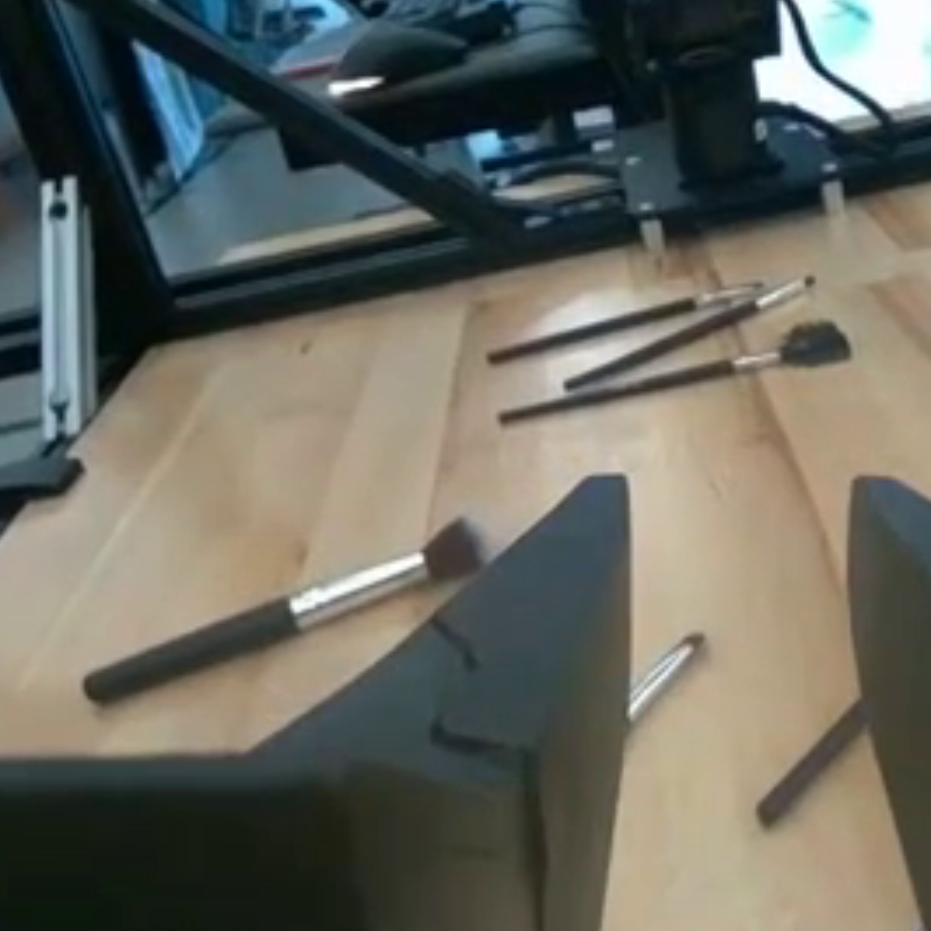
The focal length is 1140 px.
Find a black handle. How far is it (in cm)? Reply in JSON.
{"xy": [243, 635], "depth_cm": 37.0}
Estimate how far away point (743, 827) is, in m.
0.269
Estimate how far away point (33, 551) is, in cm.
46.7
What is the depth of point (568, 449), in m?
0.456
